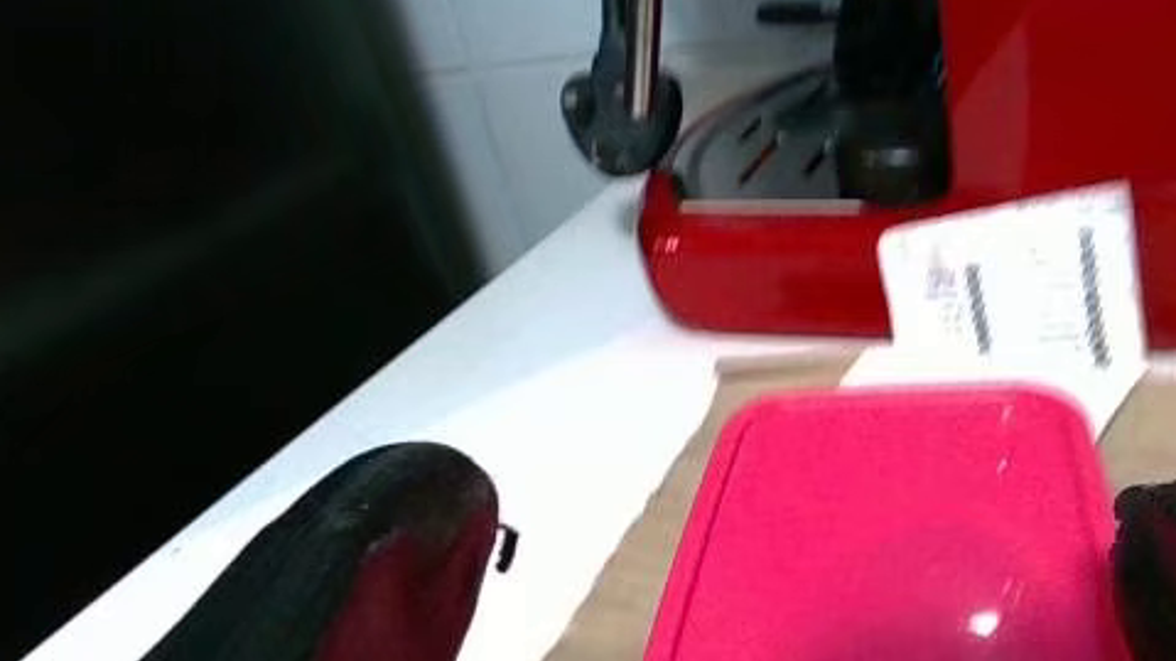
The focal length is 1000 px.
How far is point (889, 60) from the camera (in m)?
0.435
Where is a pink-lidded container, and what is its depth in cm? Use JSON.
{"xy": [907, 635], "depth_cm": 12.5}
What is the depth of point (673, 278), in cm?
33.8
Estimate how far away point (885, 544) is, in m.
0.139
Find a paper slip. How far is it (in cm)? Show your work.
Pixel: (1017, 281)
Opposite edges: (881, 264), (1143, 317)
Apparent span = √((1143 − 881)² + (317 − 264)²) = 267 px
True span ≈ 7.5 cm
Depth = focal length × true span / apparent span = 1000 × 7.5 / 267 = 28.1 cm
